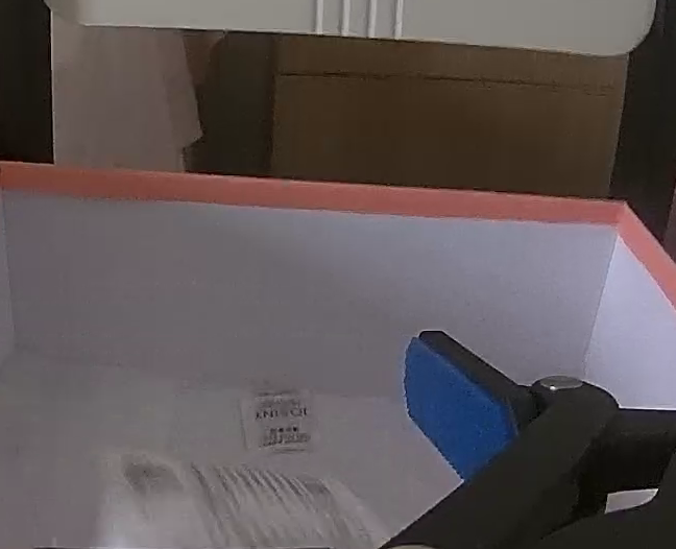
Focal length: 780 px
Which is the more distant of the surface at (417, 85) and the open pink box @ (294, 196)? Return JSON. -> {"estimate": "surface at (417, 85)"}
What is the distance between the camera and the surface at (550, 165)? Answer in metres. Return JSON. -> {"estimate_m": 0.898}
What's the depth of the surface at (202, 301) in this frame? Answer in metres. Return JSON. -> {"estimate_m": 0.351}
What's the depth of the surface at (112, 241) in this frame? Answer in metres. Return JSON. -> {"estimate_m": 0.340}
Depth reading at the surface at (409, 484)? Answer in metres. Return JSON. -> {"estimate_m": 0.336}
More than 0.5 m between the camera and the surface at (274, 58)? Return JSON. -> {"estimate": true}
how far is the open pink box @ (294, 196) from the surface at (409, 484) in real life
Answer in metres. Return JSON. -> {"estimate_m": 0.136}
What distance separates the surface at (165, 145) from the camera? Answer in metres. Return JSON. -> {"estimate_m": 0.751}
